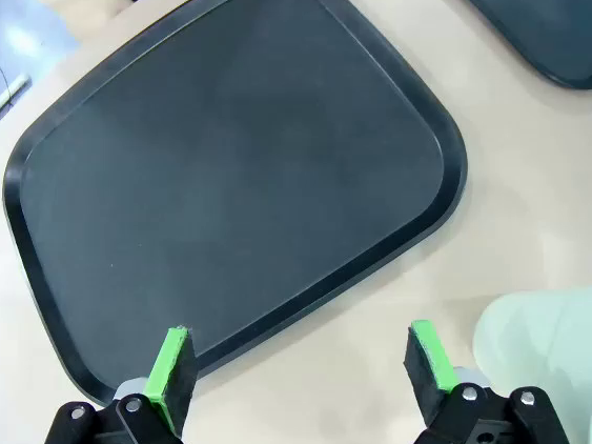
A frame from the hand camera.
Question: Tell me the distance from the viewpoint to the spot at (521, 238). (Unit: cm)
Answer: roughly 23.7cm

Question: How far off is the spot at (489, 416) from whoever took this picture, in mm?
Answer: roughly 84mm

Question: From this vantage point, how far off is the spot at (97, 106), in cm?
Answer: roughly 29.0cm

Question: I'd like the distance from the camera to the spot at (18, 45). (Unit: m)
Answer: roughly 1.446m

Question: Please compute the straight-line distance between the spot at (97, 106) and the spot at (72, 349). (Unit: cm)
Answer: roughly 20.6cm

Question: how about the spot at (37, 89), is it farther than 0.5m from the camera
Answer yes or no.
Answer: no

